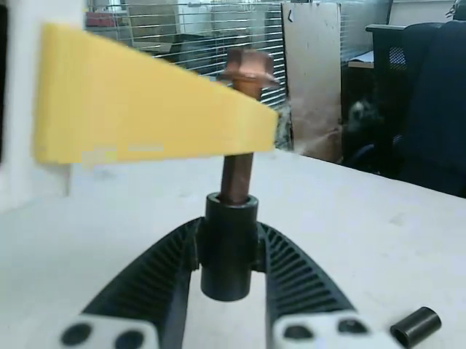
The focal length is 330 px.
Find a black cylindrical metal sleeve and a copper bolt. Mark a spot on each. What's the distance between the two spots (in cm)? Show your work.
Black cylindrical metal sleeve: pixel (227, 238), depth ~ 12.7 cm
Copper bolt: pixel (250, 68), depth ~ 11.9 cm
Difference across the image ~ 6.4 cm
Depth difference = 12.7 - 11.9 = 0.8 cm
Straight-line distance = sqrt(difference across the image**2 + depth difference**2) = sqrt(6.4**2 + 0.8**2) = 6.4 cm
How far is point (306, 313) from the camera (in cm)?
8.4
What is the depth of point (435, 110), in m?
0.561
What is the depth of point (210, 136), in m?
0.095
